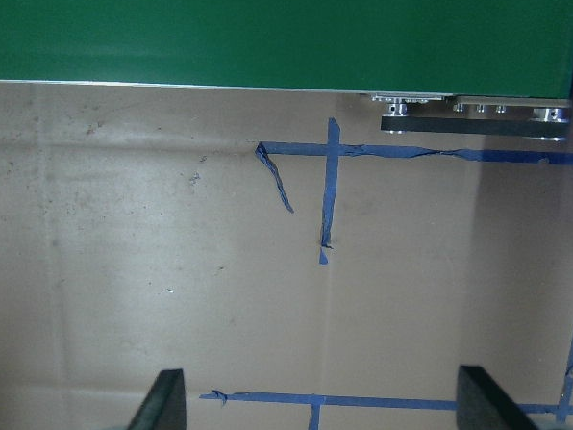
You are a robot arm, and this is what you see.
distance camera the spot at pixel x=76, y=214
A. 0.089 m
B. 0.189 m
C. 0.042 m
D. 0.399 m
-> D. 0.399 m
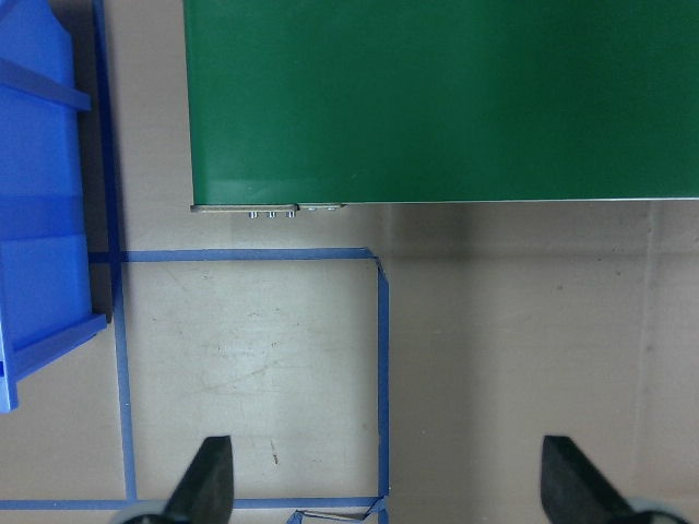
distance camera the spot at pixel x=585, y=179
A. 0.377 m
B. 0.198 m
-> A. 0.377 m
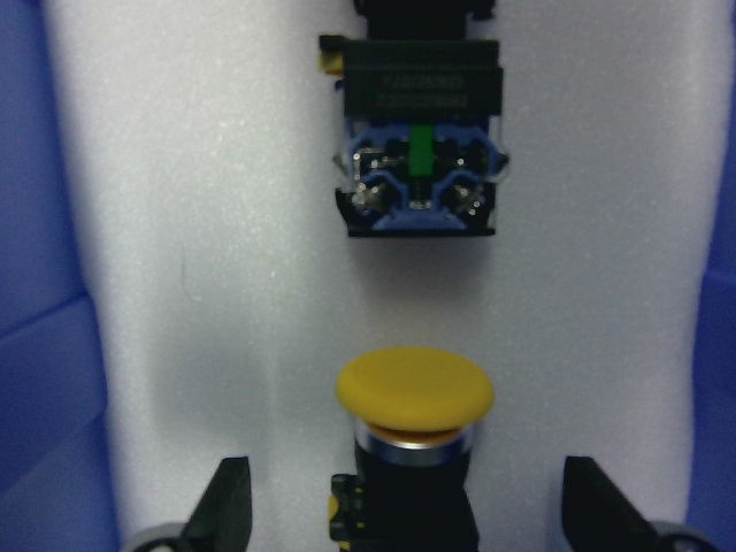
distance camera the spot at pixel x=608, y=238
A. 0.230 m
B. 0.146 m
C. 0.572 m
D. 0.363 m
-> B. 0.146 m
